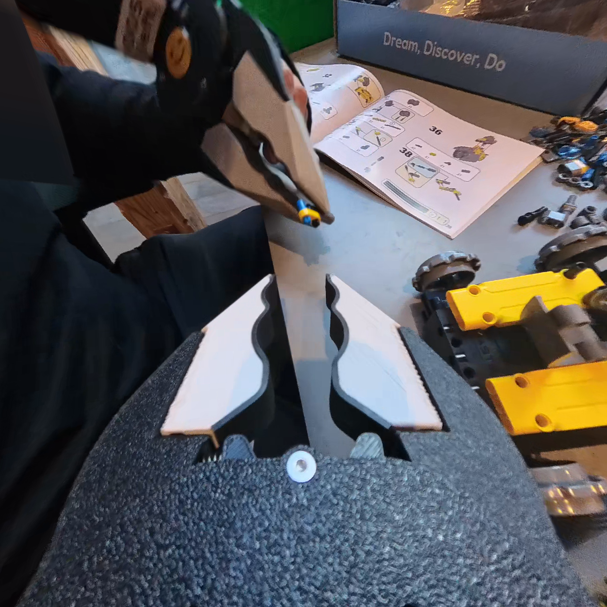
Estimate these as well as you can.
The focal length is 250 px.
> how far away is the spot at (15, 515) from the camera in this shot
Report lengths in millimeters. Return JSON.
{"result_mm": 142}
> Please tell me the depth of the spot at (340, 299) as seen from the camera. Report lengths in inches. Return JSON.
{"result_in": 4.4}
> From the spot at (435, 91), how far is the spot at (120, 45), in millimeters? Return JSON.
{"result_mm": 317}
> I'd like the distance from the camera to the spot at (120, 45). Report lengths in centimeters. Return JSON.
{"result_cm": 15.4}
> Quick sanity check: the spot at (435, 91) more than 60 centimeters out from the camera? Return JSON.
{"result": false}
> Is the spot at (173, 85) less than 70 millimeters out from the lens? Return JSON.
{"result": false}
